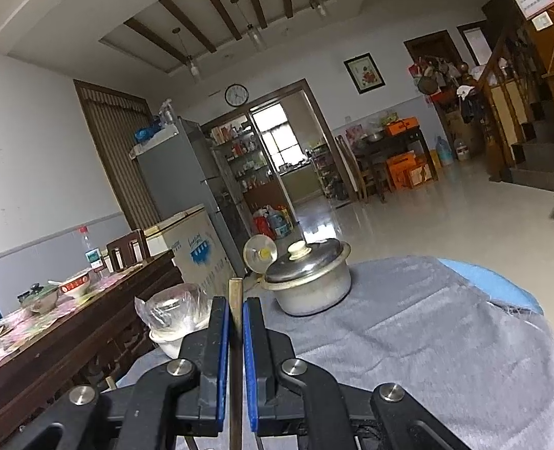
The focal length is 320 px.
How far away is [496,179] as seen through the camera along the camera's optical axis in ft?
8.80

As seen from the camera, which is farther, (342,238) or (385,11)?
(385,11)

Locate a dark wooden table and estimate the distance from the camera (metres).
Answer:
[22,354], 0.426 metres

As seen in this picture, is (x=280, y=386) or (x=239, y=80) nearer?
(x=280, y=386)

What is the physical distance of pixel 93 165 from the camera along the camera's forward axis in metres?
2.40

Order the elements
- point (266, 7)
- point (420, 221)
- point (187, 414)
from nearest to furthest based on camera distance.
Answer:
point (187, 414)
point (420, 221)
point (266, 7)

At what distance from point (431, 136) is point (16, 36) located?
535.7 cm

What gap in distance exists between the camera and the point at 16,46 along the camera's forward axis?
1.51 metres

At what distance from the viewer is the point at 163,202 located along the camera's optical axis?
3188 mm

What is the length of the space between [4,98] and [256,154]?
387.2cm

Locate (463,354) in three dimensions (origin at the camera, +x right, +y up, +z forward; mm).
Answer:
(264, -174, 353)

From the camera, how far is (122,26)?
2.28 m

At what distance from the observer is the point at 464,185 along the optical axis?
9.955ft

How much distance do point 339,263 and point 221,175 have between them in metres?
3.37

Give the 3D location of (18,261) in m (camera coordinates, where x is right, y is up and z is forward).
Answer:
(-1.461, -0.217, 1.340)

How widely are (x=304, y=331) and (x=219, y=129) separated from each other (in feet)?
15.58

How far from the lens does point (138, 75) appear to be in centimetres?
332.4

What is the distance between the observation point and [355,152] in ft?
14.35

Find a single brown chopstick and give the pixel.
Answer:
[235,374]
